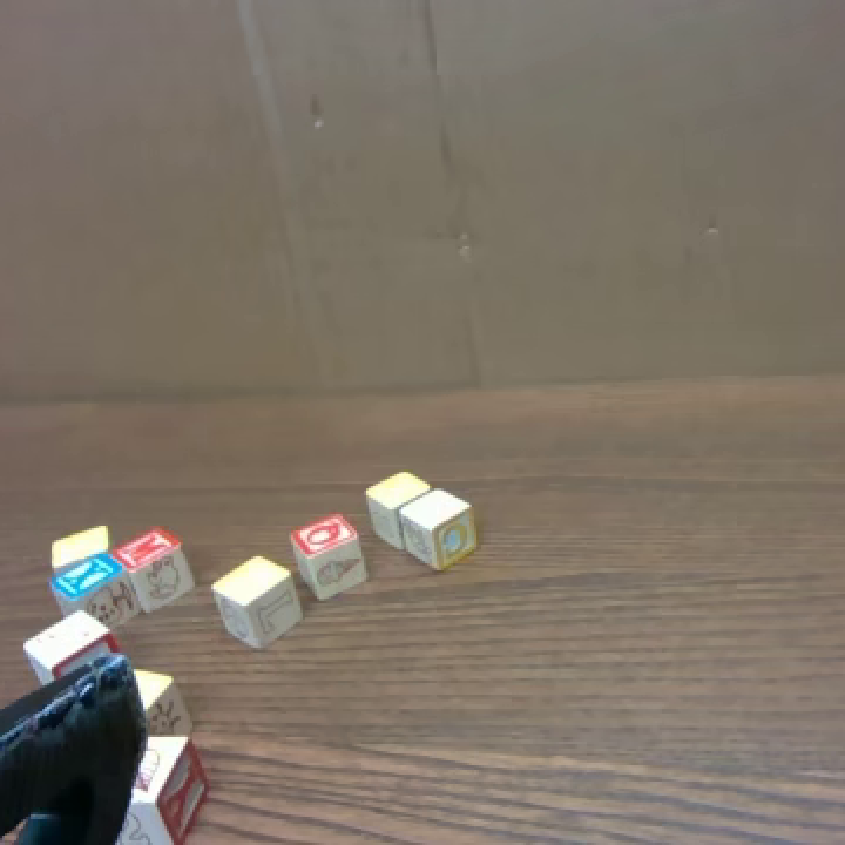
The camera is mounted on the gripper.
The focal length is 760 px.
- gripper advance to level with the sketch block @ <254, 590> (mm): 239
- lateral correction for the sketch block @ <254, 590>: left
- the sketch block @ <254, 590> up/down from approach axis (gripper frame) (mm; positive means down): 166
